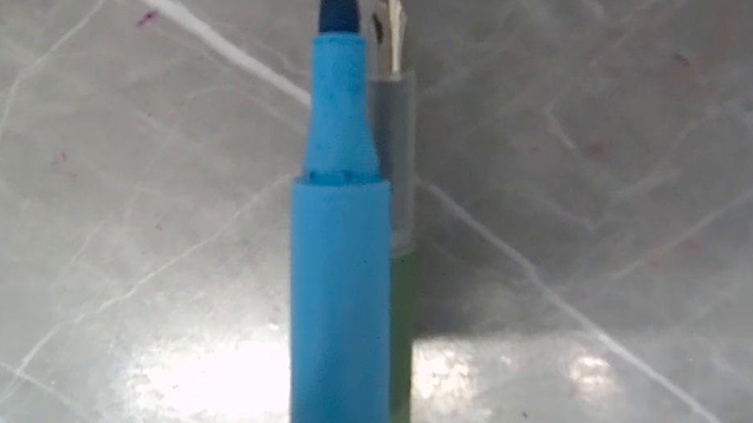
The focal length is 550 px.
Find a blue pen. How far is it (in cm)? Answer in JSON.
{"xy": [331, 367], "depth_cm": 7.6}
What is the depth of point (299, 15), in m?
0.102
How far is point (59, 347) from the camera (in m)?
0.129
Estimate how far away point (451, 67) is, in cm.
10.0
